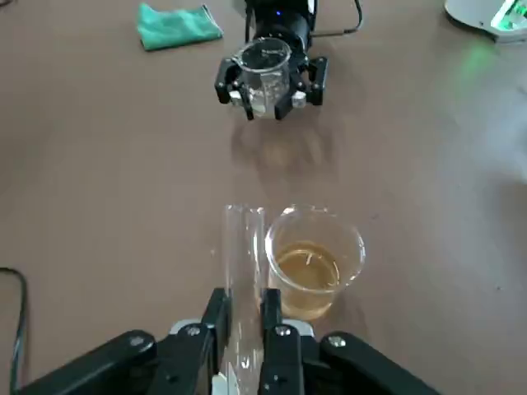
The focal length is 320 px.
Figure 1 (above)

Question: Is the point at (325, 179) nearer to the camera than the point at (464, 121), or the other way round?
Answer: Pretty sure it's the point at (325, 179).

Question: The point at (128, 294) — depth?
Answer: Depth: 32.7 centimeters.

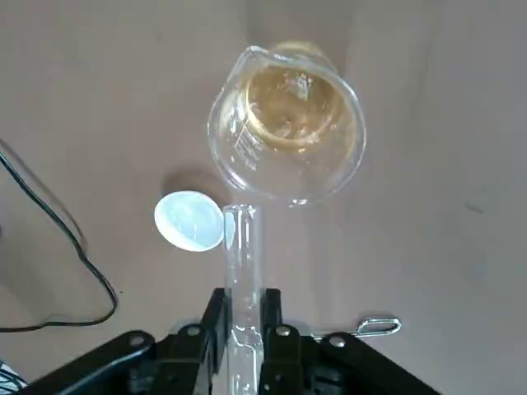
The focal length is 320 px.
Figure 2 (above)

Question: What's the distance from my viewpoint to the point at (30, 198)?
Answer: Maybe 32.8 centimeters.

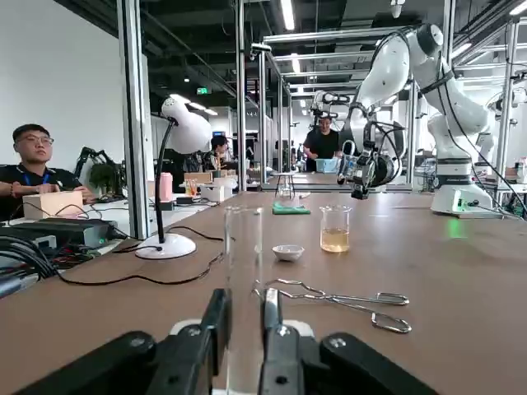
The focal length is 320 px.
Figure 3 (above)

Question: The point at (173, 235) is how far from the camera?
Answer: The point at (173, 235) sits about 79.0 centimeters away.

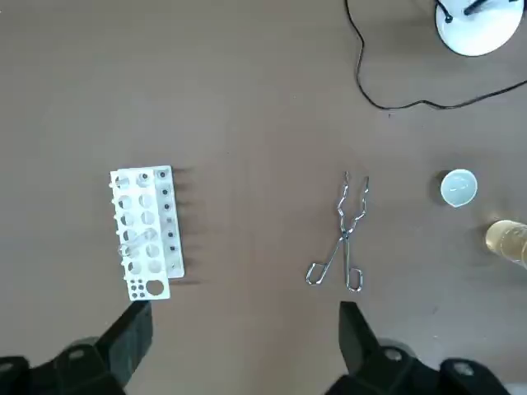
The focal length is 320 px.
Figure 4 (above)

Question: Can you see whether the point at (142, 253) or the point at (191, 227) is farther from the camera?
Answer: The point at (191, 227) is the more distant one.

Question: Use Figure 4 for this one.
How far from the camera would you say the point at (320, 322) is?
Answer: I'd estimate 64.9 centimeters.

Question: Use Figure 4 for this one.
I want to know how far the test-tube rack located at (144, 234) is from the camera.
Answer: It's 52.2 centimeters away.

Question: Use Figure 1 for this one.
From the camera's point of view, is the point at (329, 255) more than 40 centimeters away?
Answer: No

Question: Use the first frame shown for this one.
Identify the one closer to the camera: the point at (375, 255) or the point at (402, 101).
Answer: The point at (375, 255) is closest.

